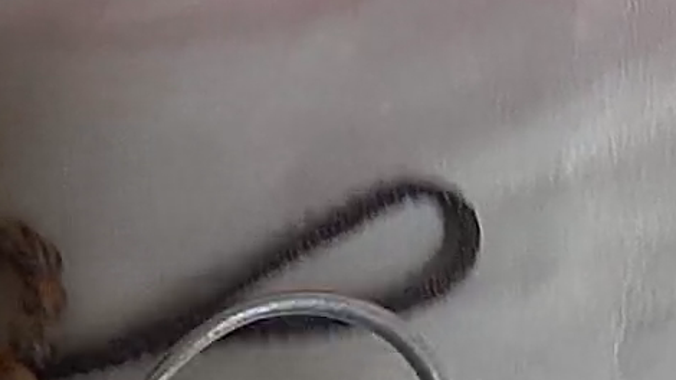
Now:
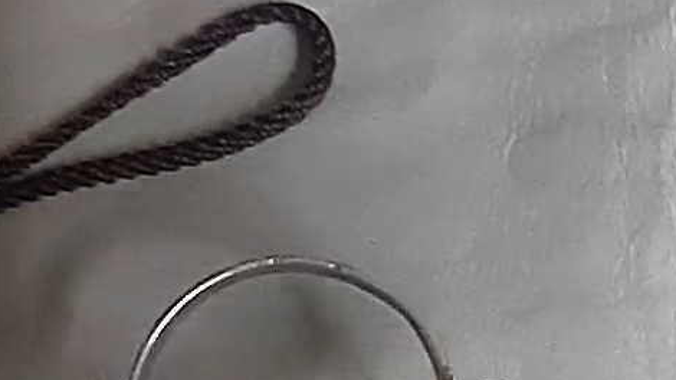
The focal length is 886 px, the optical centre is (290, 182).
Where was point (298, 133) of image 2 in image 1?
[428, 319]
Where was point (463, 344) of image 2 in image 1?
out of view
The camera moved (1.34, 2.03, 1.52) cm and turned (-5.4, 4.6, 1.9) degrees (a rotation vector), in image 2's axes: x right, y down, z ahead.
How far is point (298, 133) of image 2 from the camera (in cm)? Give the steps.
In image 1: (428, 319)
Lens distortion: small
With the camera's turn undone = (428, 319) rotated by (5.4, -4.6, -1.9) degrees = (358, 230)
Disparity in y = 230 - 133 = 97 px
Pixels from centre = 230 - 182 = 48 px
Depth = (focal length * move down - pixels from centre * move ahead) / disparity = (886 * 2.03 - 48 * 1.52) / 97 = (1798.58 - 72.96) / 97 = 1725.62 / 97 = 17.8 cm
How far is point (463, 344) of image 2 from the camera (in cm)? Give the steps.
In image 1: out of view, so can't triangulate
Depth: about 15.0 cm
